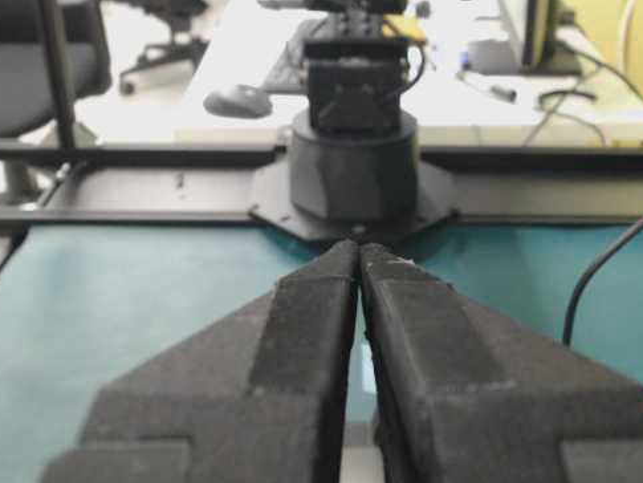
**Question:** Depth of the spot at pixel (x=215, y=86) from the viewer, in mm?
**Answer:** 1202 millimetres.

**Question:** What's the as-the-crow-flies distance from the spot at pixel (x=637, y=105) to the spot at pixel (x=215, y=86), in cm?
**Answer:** 58.5 centimetres.

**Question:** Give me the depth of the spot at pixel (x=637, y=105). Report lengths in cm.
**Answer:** 118.6 centimetres.

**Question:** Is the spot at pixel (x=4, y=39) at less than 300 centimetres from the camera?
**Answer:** Yes.

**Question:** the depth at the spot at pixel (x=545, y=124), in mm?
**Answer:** 1102 millimetres.

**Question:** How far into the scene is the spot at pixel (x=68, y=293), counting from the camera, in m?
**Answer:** 0.681 metres.

